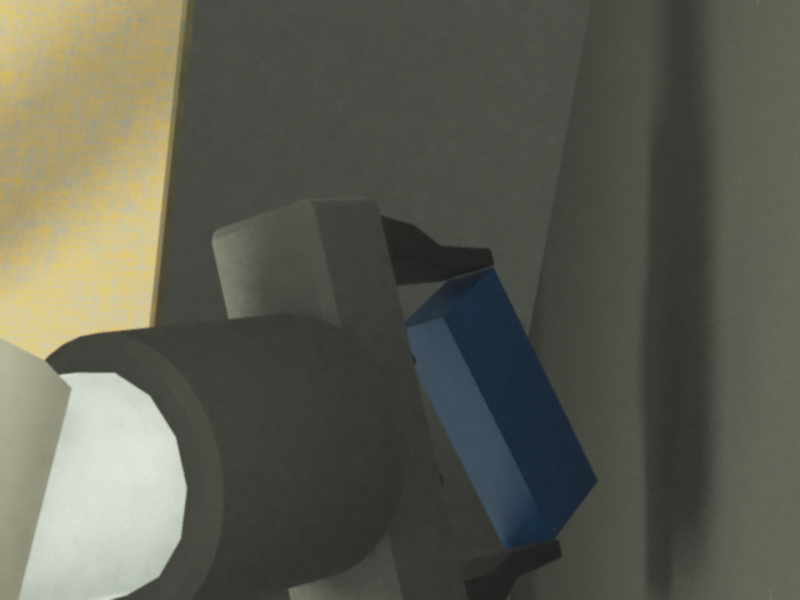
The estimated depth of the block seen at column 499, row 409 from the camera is 603 millimetres.
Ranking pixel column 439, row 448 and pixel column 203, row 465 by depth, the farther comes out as pixel column 439, row 448.
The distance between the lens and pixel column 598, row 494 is 846 millimetres.
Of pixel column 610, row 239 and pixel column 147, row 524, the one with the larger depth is pixel column 610, row 239.
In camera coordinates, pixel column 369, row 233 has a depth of 556 millimetres.
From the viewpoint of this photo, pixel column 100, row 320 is 913 millimetres away.
